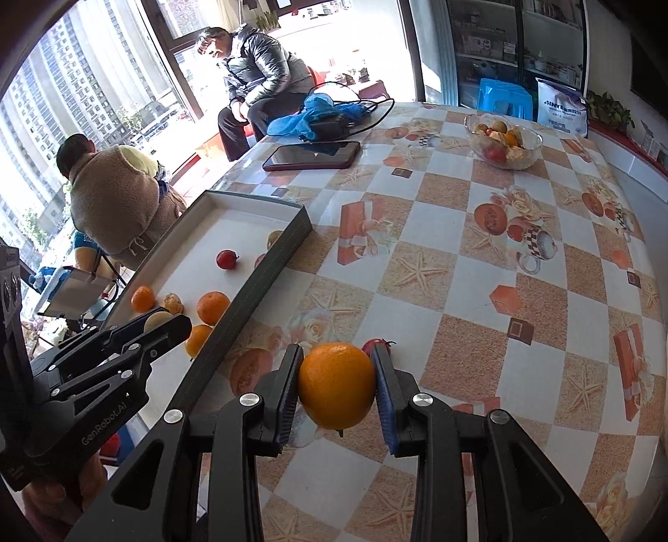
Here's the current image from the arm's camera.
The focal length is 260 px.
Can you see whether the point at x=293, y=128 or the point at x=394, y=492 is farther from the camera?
point at x=293, y=128
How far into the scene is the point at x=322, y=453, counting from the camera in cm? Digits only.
16.6
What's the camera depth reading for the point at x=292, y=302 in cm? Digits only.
24.6
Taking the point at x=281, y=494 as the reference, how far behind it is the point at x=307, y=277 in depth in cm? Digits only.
10.8
